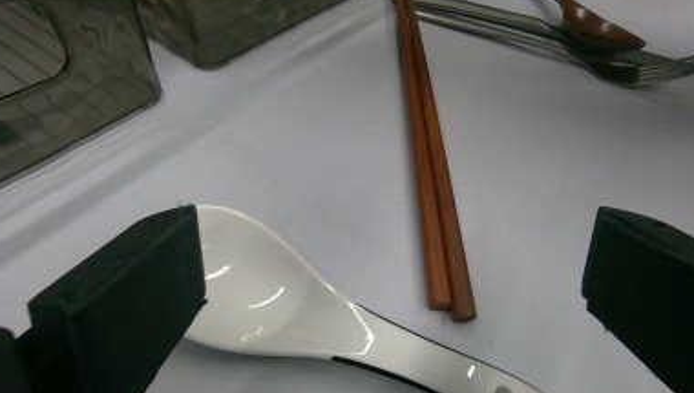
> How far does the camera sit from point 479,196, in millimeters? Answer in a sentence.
The range from the camera to point 479,196 is 176mm.
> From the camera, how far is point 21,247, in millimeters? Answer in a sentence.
Seen from the camera, point 21,247 lies at a depth of 140mm.
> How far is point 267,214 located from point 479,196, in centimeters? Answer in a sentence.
The real-world distance between point 267,214 and point 479,196 is approximately 9.3cm.
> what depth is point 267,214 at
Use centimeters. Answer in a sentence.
The z-distance from the camera to point 267,214 is 15.9cm.
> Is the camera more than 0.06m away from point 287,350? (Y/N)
Y
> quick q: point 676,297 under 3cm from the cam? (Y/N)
N
